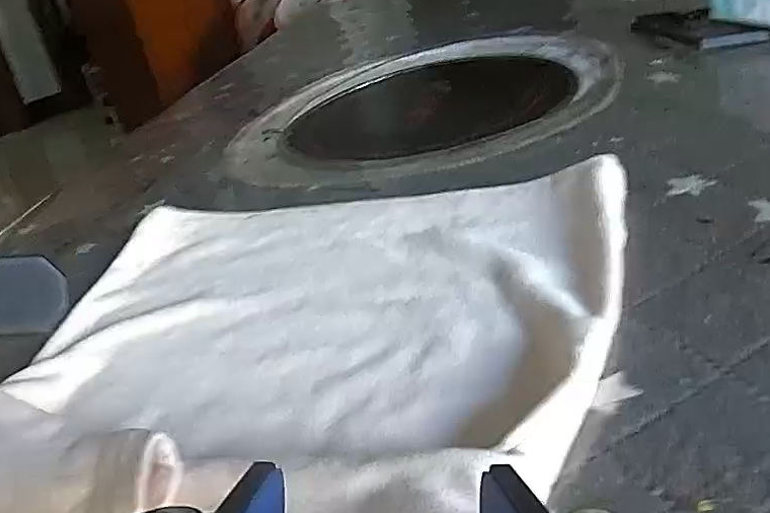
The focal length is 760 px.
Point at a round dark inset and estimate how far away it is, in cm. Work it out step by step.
Location: (460, 101)
Edge pixels: (285, 139), (577, 77)
Size in pixels = √((577 − 285)² + (139 − 77)²) = 299 px
Real size ≈ 22.8 cm
Depth = focal length × real size / size in pixels = 760 × 22.8 / 299 = 58.0 cm
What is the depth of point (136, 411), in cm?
30.0
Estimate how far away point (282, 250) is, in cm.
39.0
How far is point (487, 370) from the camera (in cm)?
26.5
